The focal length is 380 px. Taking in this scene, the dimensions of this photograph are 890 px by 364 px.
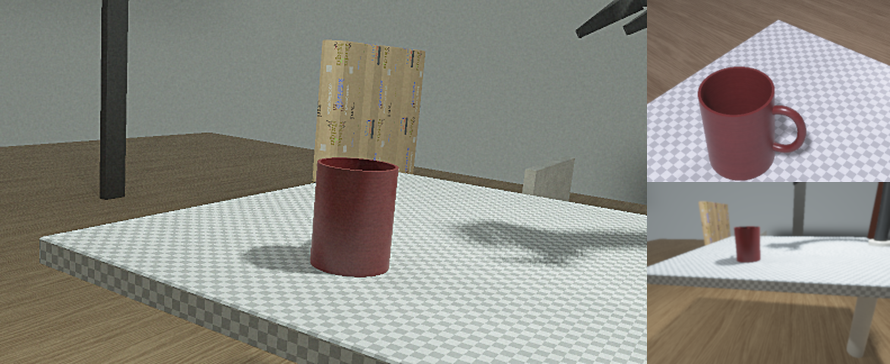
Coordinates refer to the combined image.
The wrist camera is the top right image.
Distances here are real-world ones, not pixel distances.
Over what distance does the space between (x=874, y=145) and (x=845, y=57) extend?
0.185m

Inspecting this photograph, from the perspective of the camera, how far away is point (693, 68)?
1644mm

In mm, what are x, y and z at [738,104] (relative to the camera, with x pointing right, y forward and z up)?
(-37, 465, -17)

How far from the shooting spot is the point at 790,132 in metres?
0.493

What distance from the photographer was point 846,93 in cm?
54.8

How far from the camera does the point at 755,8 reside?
2031 millimetres

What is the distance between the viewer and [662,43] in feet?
5.887

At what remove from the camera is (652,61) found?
1690mm

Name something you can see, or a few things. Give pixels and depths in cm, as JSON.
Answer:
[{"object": "mug", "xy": [747, 133], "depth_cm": 38.8}]

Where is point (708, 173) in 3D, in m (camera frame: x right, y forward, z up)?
(-0.071, 0.447, -0.096)

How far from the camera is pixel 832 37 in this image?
181.4 centimetres

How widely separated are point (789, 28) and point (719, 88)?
11.26 inches

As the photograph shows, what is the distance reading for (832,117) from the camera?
513mm
